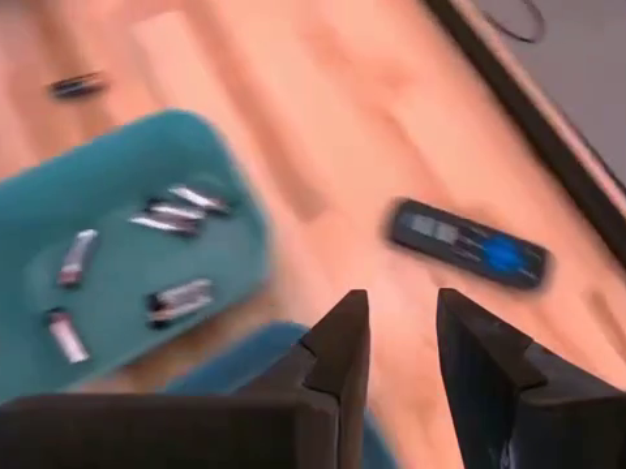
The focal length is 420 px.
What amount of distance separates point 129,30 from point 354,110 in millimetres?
245

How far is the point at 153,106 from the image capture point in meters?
0.420

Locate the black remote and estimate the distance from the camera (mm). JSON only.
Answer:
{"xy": [468, 242], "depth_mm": 333}

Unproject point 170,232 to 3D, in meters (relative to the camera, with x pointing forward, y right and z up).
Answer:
(0.372, -0.119, 0.001)

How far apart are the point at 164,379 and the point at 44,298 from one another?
119mm

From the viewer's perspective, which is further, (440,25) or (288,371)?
(440,25)

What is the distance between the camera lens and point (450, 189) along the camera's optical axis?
1.215 ft

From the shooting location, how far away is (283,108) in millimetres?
408

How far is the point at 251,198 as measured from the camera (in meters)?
0.316

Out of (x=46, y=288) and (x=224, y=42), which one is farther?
(x=224, y=42)

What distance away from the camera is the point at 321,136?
15.60 inches

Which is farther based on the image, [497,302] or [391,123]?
[391,123]

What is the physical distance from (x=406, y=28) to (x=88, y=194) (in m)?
0.337

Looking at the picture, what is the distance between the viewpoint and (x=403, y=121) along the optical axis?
0.395 m

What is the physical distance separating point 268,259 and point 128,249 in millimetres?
116

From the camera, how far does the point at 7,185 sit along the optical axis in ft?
1.022

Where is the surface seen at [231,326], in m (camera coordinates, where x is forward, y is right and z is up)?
(0.348, -0.064, -0.074)

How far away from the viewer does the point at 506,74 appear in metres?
0.392
